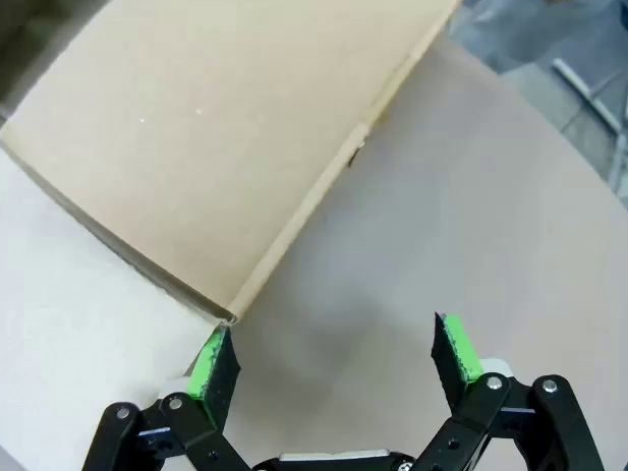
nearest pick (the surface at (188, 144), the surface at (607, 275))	The surface at (188, 144).
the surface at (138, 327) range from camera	130 millimeters.
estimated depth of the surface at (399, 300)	254 millimeters.
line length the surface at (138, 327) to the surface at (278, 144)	89 millimeters.
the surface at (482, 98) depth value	284 millimeters.
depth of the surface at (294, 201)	142 millimeters.
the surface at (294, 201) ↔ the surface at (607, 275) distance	325 millimeters.
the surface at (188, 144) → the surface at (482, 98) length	258 millimeters.
